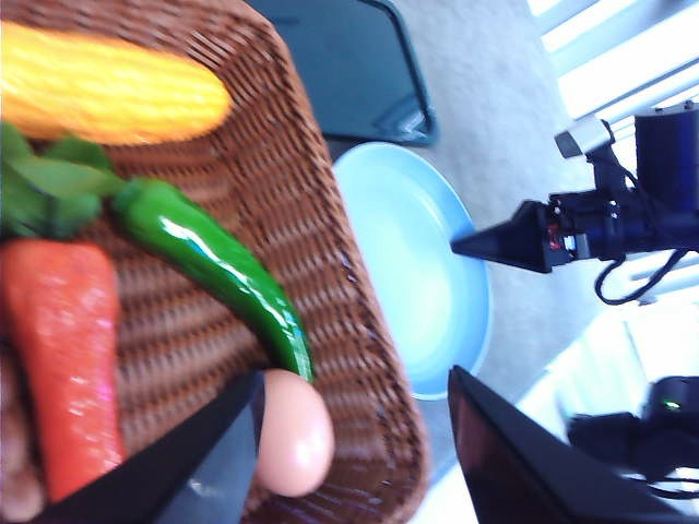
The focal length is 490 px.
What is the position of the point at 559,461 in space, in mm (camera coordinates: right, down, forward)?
(32, 33, 82)

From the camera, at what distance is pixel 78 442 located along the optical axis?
0.178 m

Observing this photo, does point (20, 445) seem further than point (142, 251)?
No

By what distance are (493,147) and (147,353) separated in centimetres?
51.9

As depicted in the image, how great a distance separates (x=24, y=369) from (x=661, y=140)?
40.4 centimetres

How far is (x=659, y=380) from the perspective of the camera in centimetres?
55.2

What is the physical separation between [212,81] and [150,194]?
0.253 ft

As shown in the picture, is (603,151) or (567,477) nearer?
(567,477)

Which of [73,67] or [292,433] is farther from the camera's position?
[292,433]

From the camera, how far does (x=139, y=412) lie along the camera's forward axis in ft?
0.726

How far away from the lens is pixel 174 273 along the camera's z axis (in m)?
0.253

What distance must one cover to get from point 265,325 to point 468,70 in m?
0.521

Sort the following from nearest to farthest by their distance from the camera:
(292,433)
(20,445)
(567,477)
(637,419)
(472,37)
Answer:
(567,477) < (20,445) < (292,433) < (637,419) < (472,37)

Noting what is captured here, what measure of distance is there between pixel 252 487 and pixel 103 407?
9.9 cm

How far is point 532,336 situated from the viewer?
1.819 feet

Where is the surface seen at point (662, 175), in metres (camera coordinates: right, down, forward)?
(0.219, -0.063, 0.366)

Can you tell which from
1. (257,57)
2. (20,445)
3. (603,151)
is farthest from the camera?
(603,151)

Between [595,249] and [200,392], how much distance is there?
31.4cm

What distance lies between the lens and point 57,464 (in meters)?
0.175

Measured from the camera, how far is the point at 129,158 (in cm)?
25.4

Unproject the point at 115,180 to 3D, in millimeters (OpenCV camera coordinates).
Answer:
(-91, -30, 183)

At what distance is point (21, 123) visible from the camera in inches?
7.56

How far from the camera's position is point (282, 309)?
0.262 metres
